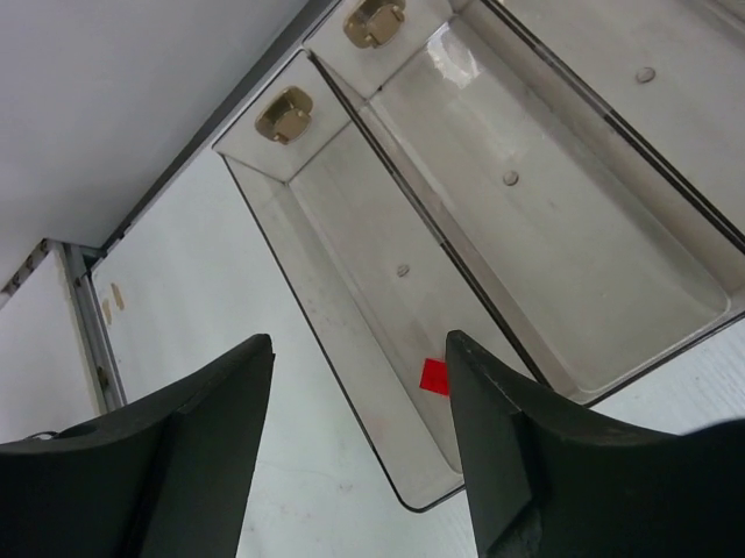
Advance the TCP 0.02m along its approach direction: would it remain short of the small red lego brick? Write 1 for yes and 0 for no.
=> 1
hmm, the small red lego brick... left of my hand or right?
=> Looks like right.
